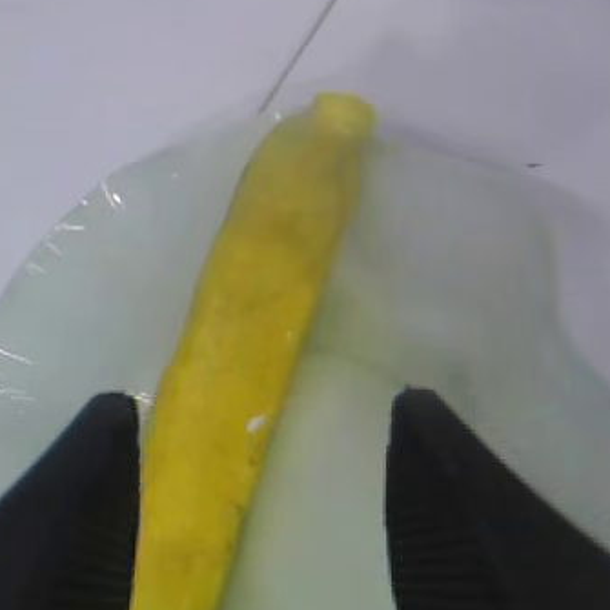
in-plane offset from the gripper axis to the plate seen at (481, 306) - Right by 0.069 m, down by 0.051 m
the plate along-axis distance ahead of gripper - 0.147 m
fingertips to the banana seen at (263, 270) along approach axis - 0.142 m
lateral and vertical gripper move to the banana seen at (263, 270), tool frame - Right by 0.002 m, down by 0.037 m
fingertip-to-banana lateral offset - Right by 0.002 m
